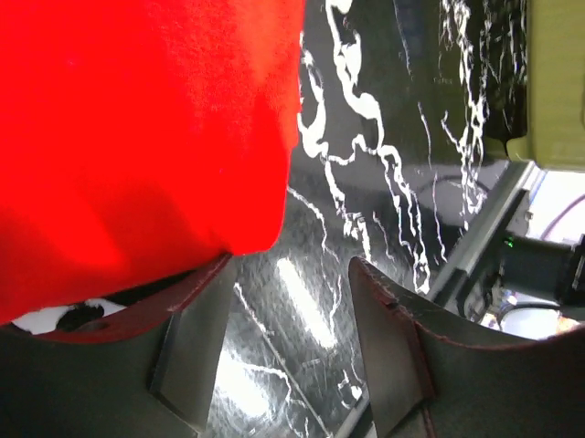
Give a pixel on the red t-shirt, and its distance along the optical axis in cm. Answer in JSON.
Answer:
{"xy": [138, 128], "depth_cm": 11.1}

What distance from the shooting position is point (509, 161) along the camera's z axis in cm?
39.9

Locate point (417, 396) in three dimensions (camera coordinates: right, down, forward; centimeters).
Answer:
(2.6, 3.6, 7.3)

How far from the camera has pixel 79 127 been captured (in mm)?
102

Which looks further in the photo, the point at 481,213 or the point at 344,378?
the point at 481,213

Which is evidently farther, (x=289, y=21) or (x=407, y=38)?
(x=407, y=38)

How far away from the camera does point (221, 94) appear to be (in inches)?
4.86

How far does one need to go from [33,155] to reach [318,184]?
0.123 m

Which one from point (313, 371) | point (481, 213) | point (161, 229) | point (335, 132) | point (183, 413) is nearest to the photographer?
point (183, 413)

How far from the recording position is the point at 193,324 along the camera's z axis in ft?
0.323

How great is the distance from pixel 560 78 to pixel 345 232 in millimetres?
258

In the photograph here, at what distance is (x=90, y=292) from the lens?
0.370 ft

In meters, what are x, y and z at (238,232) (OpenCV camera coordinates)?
(-0.022, 0.004, 0.143)

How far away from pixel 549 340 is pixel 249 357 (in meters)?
0.150

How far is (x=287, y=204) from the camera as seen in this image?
0.173 metres

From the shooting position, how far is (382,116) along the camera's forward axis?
0.214 m

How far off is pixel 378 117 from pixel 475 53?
148mm

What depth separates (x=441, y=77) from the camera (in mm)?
257
